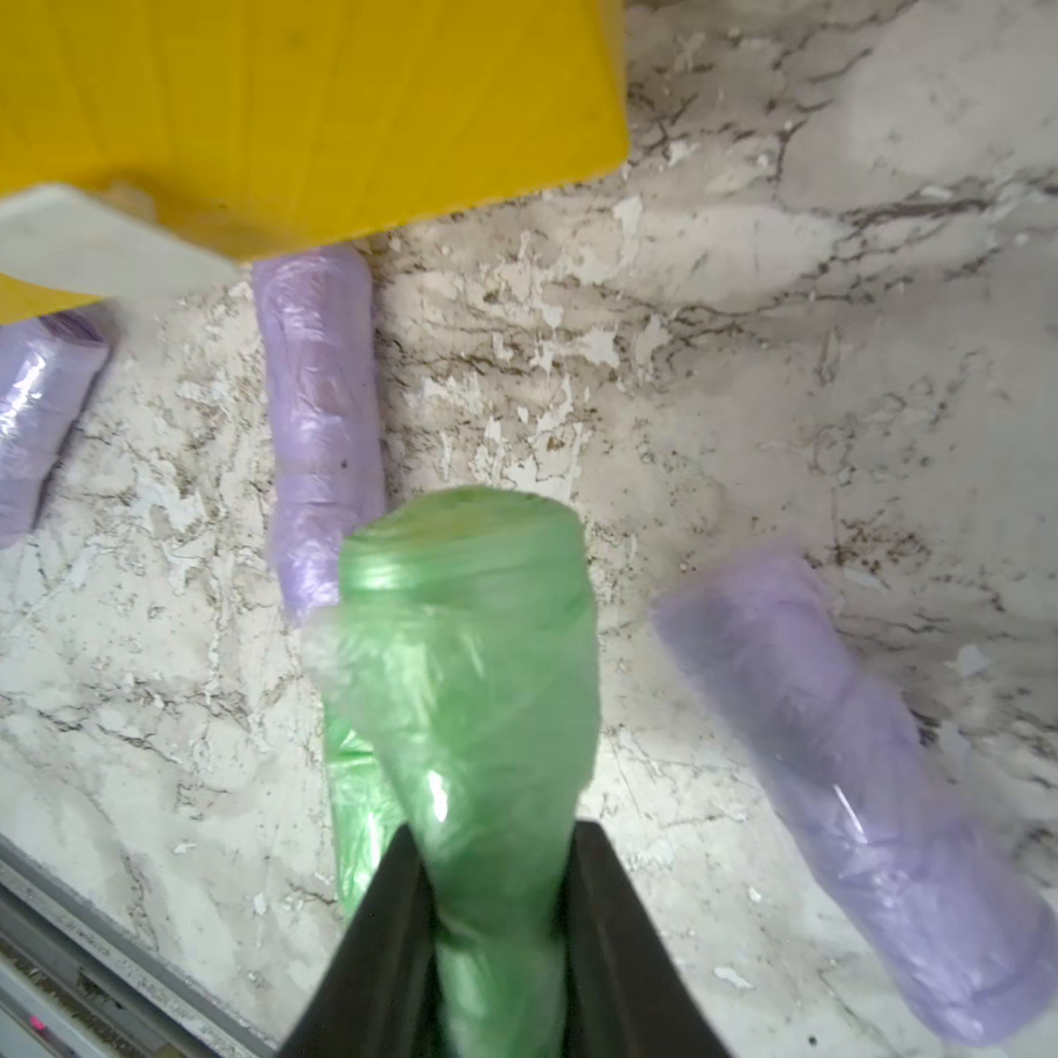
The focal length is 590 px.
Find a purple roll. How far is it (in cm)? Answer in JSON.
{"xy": [964, 931], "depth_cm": 12.0}
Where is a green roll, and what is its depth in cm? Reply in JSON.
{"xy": [452, 655], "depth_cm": 7.3}
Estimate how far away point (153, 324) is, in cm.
24.3
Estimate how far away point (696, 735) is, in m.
0.170
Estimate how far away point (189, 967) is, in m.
0.245
